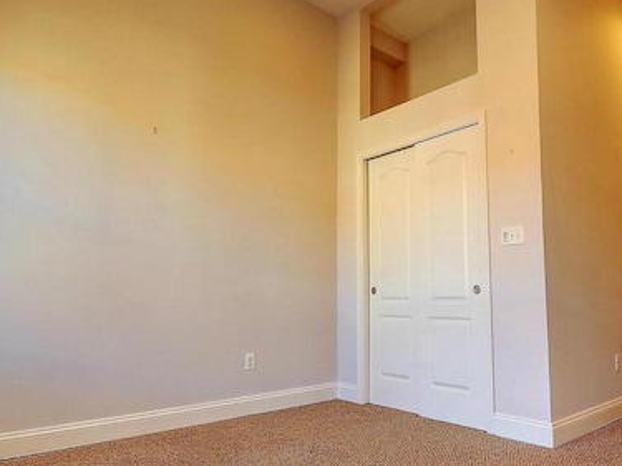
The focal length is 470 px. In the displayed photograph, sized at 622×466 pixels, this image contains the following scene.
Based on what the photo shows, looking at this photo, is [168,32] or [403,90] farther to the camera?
[403,90]

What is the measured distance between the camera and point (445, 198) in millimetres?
3312

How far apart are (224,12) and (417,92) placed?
6.08 feet

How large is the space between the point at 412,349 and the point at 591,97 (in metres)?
2.23

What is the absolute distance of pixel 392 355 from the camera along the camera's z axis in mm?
3647

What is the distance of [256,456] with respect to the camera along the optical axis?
2.53 meters

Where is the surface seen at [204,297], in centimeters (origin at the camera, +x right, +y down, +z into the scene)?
(-70, 46, 346)

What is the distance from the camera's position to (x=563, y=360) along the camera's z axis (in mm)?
2557

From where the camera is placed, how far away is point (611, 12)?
3.46 m

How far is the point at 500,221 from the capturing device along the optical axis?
2.86m

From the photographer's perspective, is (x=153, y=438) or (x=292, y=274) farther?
(x=292, y=274)

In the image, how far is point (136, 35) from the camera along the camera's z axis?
11.2ft

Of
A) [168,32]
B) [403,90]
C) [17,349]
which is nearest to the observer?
[17,349]

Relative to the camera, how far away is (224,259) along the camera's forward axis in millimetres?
3588

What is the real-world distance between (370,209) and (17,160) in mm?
2344

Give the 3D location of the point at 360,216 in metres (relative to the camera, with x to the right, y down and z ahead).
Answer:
(0.45, -0.13, 4.01)

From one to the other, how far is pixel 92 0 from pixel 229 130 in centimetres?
107

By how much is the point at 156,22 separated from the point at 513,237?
276 centimetres

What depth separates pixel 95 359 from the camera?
3038mm

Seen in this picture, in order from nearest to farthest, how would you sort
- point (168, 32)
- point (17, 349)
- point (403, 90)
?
point (17, 349) < point (168, 32) < point (403, 90)

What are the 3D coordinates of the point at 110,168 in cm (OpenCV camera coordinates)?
(-119, -38, 323)

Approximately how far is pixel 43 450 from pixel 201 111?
2300 millimetres

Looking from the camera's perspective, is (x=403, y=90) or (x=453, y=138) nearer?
(x=453, y=138)
